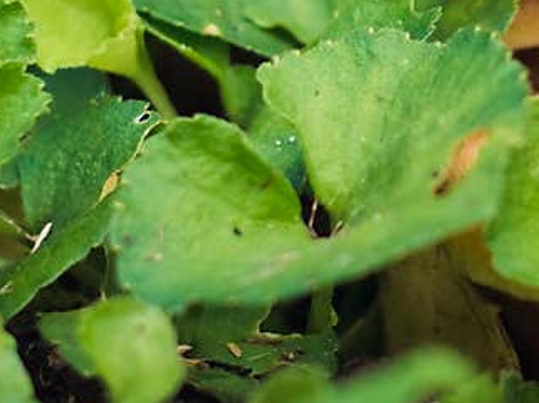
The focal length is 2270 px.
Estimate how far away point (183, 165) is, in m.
0.294
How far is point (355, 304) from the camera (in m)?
0.353
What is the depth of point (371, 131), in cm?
30.2
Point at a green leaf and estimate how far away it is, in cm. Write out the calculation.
Position in the image: (256, 224)
Opposite edges: (115, 220), (484, 220)
Size in pixels = 484 - 115 = 369 px
True size ≈ 4.7 cm
Distance from the camera = focal length · true size / size in pixels = 2270 · 4.7 / 369 = 28.9 cm
